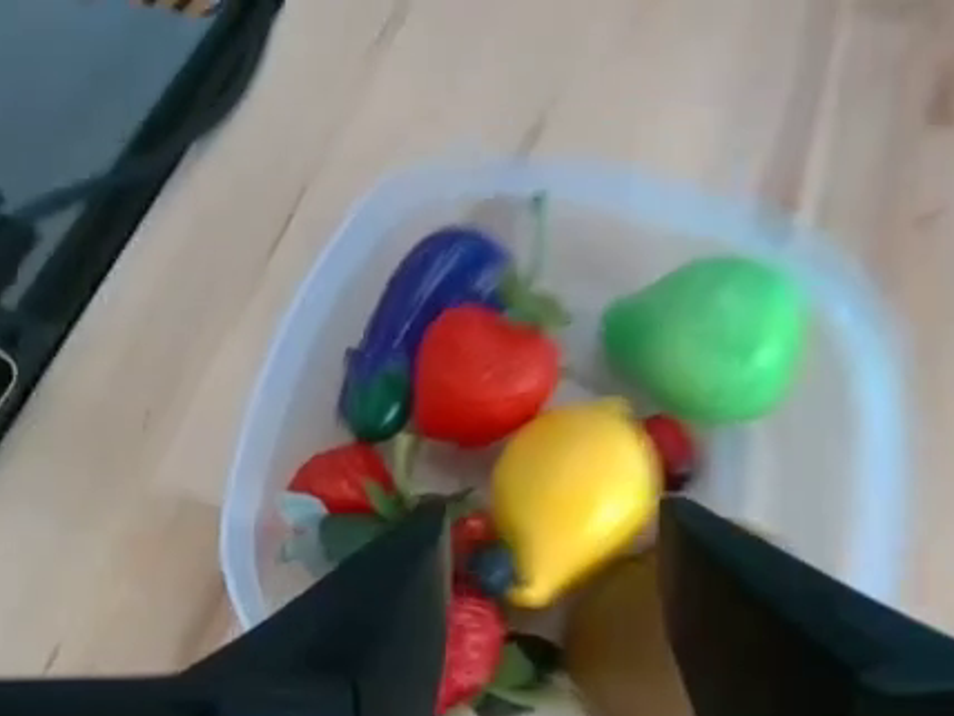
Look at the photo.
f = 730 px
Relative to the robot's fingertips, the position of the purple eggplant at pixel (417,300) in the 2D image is higher.
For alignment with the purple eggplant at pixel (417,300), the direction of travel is left.
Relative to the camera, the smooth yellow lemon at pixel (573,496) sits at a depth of 0.180 metres.
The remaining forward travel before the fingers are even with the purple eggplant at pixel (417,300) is 0.109 metres.
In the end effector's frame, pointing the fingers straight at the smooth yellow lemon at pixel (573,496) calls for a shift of 0.009 metres to the right and 0.028 metres down.
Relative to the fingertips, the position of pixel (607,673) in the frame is lower.
